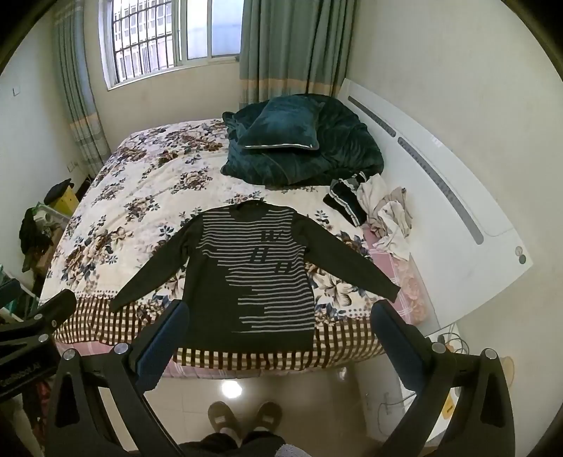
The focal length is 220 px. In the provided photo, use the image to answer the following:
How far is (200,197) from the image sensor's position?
100.3 cm

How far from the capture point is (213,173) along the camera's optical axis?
1123 mm

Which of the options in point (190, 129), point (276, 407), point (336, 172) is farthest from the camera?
point (190, 129)

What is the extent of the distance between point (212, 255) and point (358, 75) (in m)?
1.62

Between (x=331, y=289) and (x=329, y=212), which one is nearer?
(x=331, y=289)

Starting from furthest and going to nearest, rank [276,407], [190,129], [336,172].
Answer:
[190,129] → [336,172] → [276,407]

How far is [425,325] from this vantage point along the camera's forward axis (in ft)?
2.25

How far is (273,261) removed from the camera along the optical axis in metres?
0.79

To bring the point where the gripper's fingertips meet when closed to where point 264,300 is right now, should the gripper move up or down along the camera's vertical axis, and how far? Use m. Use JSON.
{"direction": "down", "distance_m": 0.167}

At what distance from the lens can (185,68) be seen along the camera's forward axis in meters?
1.30

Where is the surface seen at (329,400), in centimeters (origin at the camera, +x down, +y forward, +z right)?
(82.1, 84.5, 25.0)

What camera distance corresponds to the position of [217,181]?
3.551ft

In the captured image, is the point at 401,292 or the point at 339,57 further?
the point at 339,57

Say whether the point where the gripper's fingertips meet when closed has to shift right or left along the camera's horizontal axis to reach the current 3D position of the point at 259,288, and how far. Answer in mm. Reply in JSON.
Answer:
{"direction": "left", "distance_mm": 70}

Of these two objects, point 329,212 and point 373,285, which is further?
point 329,212

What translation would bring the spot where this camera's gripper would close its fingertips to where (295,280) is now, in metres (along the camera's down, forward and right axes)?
(0.109, 0.611, 0.053)

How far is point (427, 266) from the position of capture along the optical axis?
77.4cm

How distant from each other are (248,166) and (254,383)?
1.09m

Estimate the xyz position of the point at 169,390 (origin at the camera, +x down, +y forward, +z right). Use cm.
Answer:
(77.8, 79.3, -55.9)

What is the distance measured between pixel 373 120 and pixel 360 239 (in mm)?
816

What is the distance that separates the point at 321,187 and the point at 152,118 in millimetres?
1782

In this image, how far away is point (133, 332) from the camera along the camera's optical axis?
556mm

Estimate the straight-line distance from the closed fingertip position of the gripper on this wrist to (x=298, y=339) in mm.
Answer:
558

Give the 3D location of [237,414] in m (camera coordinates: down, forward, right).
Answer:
(0.846, 0.770, -0.201)

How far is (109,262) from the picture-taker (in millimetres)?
709

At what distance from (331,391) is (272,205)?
986mm

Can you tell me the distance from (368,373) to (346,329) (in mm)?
518
